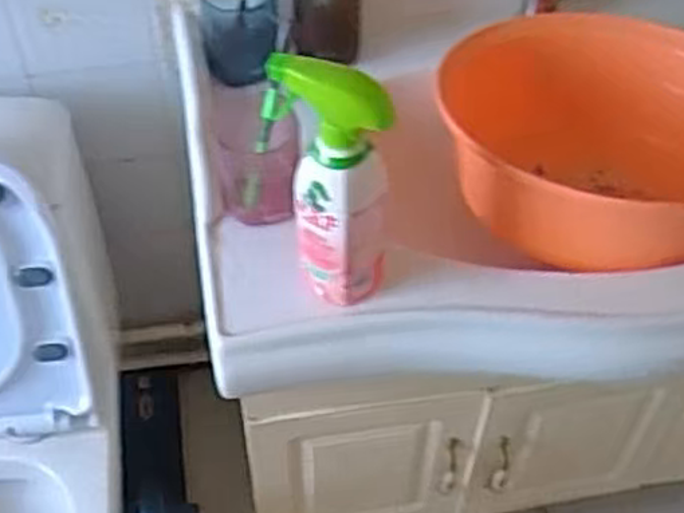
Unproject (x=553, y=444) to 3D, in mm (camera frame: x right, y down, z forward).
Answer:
(243, 217, 1086)

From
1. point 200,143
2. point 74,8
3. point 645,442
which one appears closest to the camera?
point 200,143

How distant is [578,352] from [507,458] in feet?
1.002

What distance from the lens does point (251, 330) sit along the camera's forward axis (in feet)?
2.594

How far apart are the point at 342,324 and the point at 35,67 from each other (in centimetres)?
52.6

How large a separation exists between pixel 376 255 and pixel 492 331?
0.120 metres

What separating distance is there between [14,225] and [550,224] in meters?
0.516

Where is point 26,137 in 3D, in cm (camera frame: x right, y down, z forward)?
(-38.9, -14.7, 111.7)

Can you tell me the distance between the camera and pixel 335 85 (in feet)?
2.176

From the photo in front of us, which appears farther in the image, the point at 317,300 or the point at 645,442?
the point at 645,442

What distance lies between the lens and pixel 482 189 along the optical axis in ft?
2.741

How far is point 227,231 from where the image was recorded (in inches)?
33.86

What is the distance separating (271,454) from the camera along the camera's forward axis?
994mm

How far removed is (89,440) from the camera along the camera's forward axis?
1074 mm

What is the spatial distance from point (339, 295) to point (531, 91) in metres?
0.339

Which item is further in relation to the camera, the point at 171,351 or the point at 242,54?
the point at 171,351

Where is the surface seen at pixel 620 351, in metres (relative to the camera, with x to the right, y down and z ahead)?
(0.238, 0.081, 0.807)

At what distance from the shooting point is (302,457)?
39.58 inches

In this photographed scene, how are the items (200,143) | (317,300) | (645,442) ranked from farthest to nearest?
(645,442)
(200,143)
(317,300)

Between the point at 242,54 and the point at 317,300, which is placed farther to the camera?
the point at 242,54

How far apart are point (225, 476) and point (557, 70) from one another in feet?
2.529

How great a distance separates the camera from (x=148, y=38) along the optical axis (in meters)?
1.047

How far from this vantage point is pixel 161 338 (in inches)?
56.45
